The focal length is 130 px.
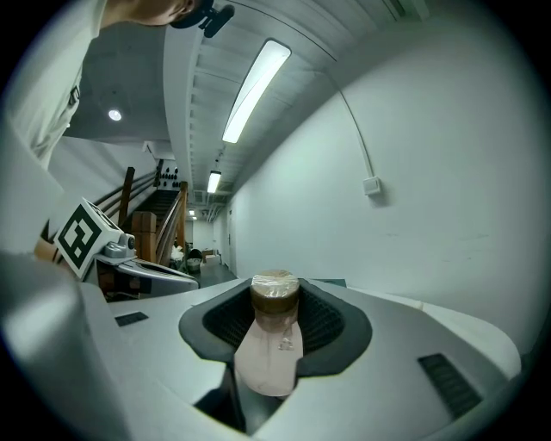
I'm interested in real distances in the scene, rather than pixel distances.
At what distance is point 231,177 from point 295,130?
8.353 feet

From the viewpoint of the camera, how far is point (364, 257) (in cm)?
64.6

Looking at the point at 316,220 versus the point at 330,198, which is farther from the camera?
the point at 316,220

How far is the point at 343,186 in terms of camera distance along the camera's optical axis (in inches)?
30.50

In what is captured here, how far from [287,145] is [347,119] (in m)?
0.727

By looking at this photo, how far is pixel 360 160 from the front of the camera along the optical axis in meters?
0.666

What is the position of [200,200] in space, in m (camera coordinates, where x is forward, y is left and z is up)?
(4.385, 2.781, 0.682)

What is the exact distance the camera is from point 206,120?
135.9 cm

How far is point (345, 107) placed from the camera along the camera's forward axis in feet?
2.270

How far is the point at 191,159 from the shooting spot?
2.231m

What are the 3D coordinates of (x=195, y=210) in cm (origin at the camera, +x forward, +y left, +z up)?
(468.8, 320.2, 32.5)

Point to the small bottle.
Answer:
(273,332)

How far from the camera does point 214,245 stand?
206.30 inches

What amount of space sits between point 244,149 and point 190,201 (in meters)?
3.435

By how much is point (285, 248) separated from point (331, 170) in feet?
2.863

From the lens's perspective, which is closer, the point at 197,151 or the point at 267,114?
the point at 267,114

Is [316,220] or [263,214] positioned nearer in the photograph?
[316,220]

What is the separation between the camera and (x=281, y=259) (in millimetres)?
1422
